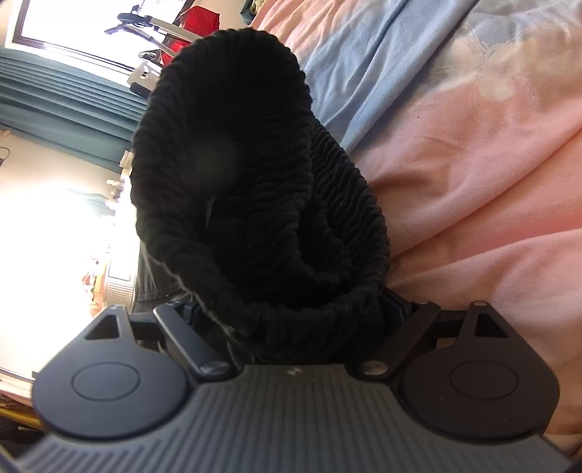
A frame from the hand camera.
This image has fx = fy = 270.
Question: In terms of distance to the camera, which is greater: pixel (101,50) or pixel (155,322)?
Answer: pixel (101,50)

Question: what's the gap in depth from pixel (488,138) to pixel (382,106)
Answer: 6.7 centimetres

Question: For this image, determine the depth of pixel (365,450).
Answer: 3.4 centimetres

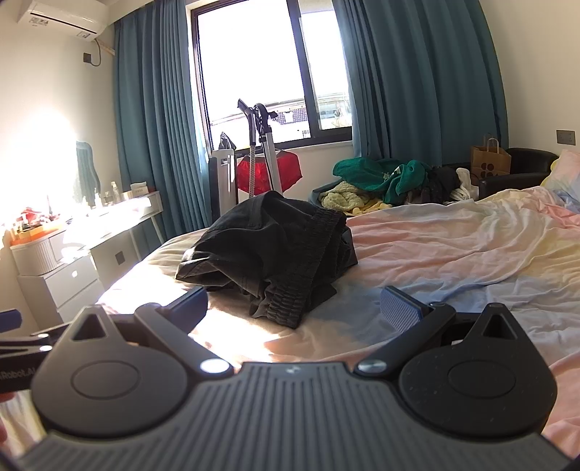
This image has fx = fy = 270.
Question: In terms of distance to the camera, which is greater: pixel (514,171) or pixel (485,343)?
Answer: pixel (514,171)

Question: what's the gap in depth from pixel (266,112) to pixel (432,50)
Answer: 35.3 centimetres

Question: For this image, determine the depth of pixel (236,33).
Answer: 181.0 centimetres

